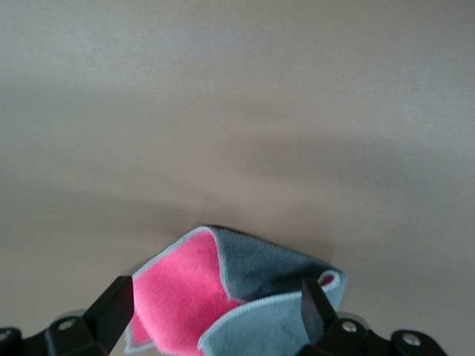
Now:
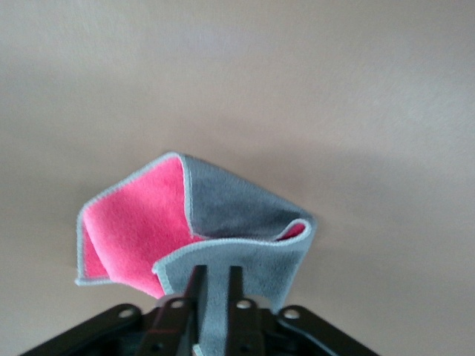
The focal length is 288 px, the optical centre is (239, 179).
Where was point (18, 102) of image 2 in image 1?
[62, 194]
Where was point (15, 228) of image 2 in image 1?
[66, 303]
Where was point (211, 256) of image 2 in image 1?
[250, 320]
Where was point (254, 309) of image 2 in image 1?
on the gripper
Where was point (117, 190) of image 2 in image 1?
[156, 262]
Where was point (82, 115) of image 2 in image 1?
[118, 199]
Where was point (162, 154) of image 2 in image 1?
[195, 228]
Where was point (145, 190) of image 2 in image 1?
[181, 261]
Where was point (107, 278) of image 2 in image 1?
[153, 344]
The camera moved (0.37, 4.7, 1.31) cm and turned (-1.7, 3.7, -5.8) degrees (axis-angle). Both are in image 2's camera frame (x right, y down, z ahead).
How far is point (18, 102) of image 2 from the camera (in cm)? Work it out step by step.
In image 1: (62, 194)
Lens distortion: small
Without the rotation = (62, 194) rotated by (1.7, -3.7, 5.8) degrees = (35, 166)
Parallax in y = 166 - 102 = 64 px
Pixels from centre = 166 - 179 = -13 px
Depth = (focal length * move down - pixels from centre * move ahead) / parallax = (288 * 4.7 - (-13) * 1.31) / 64 = (1353.6 - (-17.03)) / 64 = 1370.63 / 64 = 21.4 cm
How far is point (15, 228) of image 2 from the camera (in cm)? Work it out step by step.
In image 1: (66, 303)
Lens distortion: small
Without the rotation = (66, 303) rotated by (1.7, -3.7, 5.8) degrees = (30, 279)
Parallax in y = 279 - 228 = 51 px
Pixels from centre = 279 - 179 = 100 px
Depth = (focal length * move down - pixels from centre * move ahead) / parallax = (288 * 4.7 - 100 * 1.31) / 51 = (1353.6 - 131) / 51 = 1222.6 / 51 = 24.0 cm
